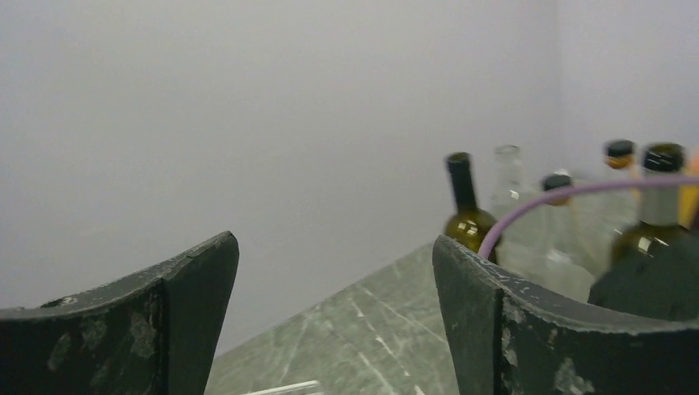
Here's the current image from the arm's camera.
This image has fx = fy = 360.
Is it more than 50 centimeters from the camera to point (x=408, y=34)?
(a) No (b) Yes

b

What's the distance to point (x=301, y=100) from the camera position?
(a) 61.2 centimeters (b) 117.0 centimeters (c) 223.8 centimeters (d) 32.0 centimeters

a

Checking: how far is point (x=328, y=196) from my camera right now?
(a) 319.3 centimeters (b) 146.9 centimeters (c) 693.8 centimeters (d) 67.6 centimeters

d

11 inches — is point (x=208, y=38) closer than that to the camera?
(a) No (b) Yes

a

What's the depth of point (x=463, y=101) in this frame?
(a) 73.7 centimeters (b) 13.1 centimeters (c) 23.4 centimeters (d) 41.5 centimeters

a

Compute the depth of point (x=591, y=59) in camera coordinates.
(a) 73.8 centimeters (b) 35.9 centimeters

a

